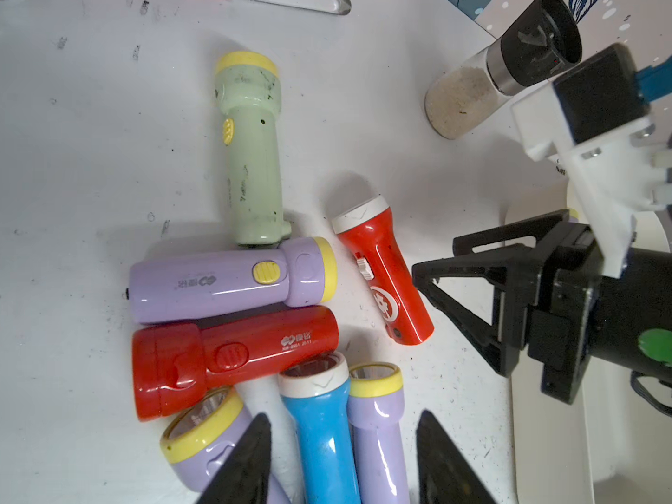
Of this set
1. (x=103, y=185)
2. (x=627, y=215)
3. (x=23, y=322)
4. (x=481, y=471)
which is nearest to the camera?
(x=627, y=215)

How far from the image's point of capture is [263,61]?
211 mm

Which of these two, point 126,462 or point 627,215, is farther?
point 126,462

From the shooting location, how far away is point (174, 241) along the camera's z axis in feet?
0.691

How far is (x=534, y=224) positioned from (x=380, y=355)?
0.152 meters

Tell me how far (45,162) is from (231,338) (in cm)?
14.7

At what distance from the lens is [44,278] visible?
0.586ft

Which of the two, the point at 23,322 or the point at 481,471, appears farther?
the point at 481,471

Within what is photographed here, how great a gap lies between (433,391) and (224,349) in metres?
0.204

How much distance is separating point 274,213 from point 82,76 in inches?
5.74

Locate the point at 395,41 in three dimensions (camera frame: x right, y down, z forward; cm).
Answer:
(6.7, -21.8, 34.1)

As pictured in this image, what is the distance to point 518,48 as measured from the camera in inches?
9.94

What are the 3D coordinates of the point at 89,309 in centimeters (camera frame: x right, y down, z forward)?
(-14.3, 3.1, 18.5)

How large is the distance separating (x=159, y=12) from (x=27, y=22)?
0.077 metres

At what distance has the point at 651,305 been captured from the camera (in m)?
0.138

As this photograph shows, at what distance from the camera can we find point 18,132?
0.183m

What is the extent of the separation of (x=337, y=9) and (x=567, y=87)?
245mm

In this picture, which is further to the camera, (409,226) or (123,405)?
(409,226)

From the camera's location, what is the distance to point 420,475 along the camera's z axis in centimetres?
9.1

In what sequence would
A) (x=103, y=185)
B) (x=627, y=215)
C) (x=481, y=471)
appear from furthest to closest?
(x=481, y=471) > (x=103, y=185) > (x=627, y=215)

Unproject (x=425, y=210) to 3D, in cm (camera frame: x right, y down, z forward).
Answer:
(9.3, -4.1, 32.2)

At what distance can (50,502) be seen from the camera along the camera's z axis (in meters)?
0.167

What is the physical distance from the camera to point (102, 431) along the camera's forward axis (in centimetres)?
18.0
